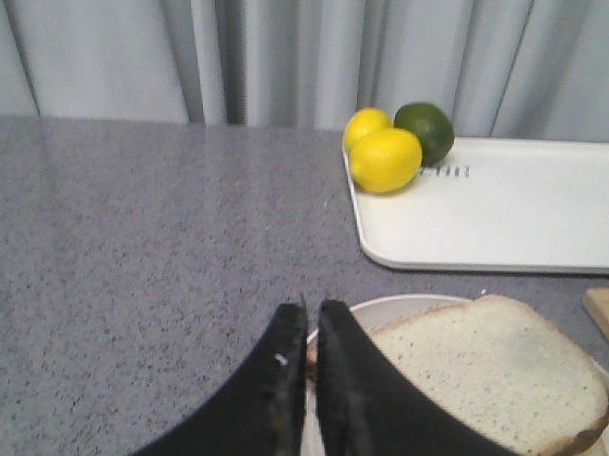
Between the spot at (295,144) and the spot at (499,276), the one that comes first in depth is the spot at (499,276).
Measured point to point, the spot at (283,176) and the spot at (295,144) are 0.09 m apart.
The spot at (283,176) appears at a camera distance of 0.58 m.
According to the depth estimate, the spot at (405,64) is 0.68 m from the camera.
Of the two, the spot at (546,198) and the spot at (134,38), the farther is the spot at (134,38).
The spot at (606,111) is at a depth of 0.73 m.
